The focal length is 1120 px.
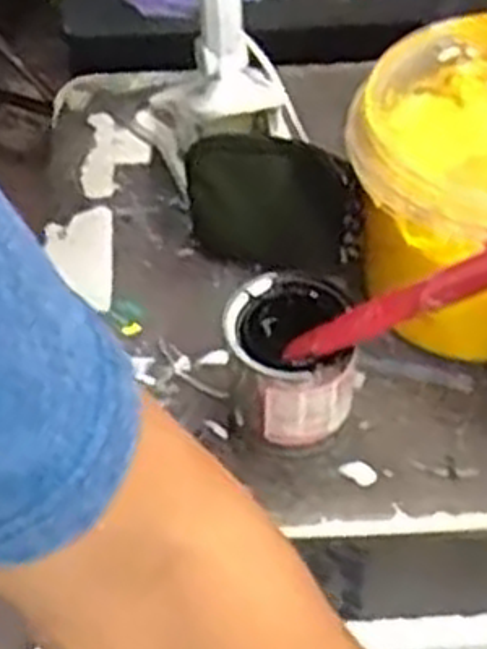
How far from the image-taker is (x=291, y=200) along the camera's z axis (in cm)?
71.3

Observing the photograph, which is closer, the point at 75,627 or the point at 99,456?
the point at 99,456

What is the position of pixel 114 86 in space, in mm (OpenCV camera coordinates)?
(-100, -183, 868)

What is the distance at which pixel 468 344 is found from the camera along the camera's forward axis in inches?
26.44

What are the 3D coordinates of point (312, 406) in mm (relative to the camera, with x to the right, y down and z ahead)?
(38, 45, 615)

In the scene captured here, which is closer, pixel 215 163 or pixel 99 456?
pixel 99 456

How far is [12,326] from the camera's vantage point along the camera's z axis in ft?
0.992

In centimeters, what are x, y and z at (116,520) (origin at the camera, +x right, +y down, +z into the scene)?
(-3.8, 5.9, 33.4)

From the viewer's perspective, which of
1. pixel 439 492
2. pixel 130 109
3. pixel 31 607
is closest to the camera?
pixel 31 607

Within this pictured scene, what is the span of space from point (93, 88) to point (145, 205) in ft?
0.433

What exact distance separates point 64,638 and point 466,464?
0.331m

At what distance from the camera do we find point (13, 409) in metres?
0.299

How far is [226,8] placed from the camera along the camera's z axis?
75.0cm

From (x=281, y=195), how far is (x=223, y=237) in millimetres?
60

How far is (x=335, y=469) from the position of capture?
2.094 ft

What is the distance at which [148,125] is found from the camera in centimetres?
83.3

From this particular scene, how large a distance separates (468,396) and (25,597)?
38.4 centimetres

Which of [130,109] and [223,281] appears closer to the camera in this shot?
[223,281]

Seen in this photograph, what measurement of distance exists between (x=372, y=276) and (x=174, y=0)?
33.7 cm

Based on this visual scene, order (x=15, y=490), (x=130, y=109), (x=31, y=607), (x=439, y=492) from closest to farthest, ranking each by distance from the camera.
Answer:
1. (x=15, y=490)
2. (x=31, y=607)
3. (x=439, y=492)
4. (x=130, y=109)

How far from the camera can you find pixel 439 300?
0.519 m

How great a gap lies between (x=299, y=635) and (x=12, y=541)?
11.1 cm

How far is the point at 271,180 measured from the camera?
715 millimetres
